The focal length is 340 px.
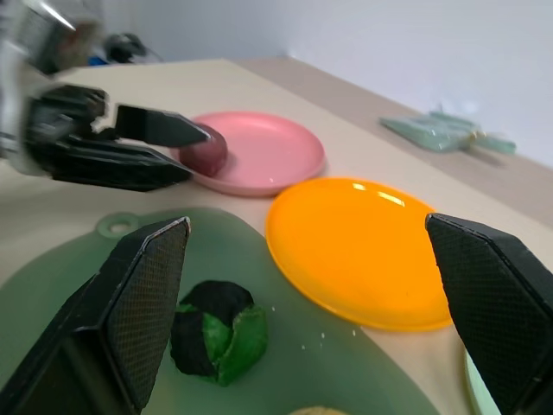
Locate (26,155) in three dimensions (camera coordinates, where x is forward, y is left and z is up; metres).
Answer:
(0.194, 0.142, 0.029)

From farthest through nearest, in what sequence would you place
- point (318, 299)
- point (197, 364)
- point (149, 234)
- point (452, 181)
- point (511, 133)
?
point (511, 133) → point (452, 181) → point (318, 299) → point (197, 364) → point (149, 234)

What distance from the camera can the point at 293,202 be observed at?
0.358m

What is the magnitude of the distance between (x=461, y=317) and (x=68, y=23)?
217 millimetres

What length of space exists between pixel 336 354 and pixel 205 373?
94 mm

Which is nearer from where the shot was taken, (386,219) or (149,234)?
(149,234)

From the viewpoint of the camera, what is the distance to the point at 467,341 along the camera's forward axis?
0.080 meters

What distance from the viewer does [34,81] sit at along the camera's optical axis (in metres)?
0.191

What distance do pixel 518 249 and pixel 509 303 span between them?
0.039ft

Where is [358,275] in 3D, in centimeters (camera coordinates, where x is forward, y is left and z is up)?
(29.2, -7.3, -5.9)

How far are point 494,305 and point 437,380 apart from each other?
195 millimetres

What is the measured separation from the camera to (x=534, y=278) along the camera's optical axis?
0.063 meters

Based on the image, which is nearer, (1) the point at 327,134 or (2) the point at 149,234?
(2) the point at 149,234

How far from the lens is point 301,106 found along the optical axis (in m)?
0.605

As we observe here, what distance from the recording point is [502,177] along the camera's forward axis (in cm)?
47.3

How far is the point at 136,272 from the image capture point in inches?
2.62

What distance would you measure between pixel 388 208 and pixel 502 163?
0.270 m

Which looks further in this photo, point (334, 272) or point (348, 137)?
point (348, 137)

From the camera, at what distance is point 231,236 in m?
0.315

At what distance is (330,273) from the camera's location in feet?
0.951

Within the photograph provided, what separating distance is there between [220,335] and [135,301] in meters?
0.129

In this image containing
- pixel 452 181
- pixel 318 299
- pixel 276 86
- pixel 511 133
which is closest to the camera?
pixel 318 299

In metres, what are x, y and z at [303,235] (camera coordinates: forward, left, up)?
(0.326, -0.030, -0.028)
